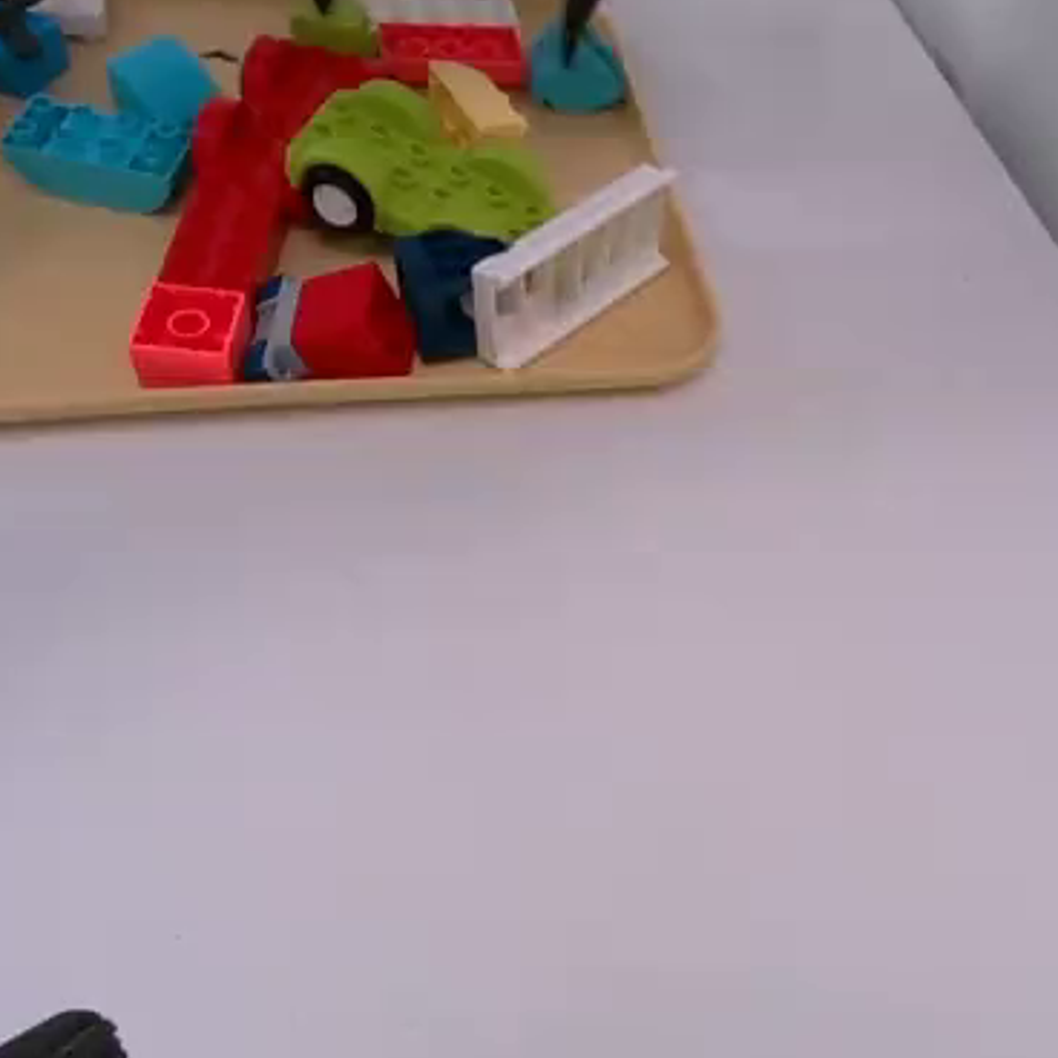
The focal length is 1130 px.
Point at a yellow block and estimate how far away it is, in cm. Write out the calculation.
Pixel: (475, 110)
Edge pixels: (432, 102), (507, 102)
Size in the image = 507 - 432 = 75 px
Physical size: about 3.1 cm
Distance from the camera = focal length * physical size / size in the image = 1130 * 3.1 / 75 = 46.7 cm
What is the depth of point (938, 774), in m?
0.35
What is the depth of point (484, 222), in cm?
42.1
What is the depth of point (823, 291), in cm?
47.3
